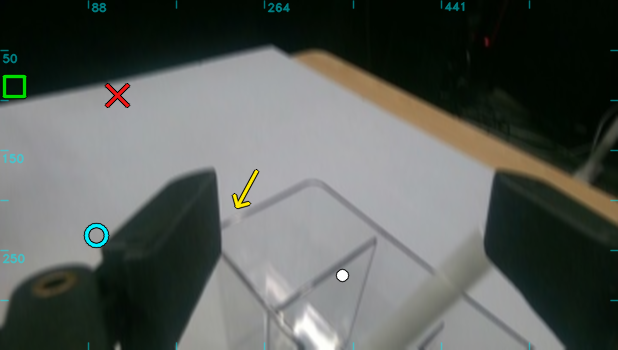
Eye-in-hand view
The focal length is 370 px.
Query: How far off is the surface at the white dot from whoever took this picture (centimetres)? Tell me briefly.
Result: Its depth is about 16.0 centimeters.
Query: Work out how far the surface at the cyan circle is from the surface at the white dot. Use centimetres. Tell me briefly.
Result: It comes to 20.7 centimeters.
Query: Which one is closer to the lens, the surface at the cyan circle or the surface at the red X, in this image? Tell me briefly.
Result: That would be the surface at the cyan circle.
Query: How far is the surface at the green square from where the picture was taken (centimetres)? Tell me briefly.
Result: It's 45.5 centimeters away.
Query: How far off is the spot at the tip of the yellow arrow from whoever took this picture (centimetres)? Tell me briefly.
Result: Its depth is about 31.4 centimeters.
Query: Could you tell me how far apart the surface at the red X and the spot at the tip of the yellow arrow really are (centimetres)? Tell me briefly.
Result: They're about 23.9 centimeters apart.
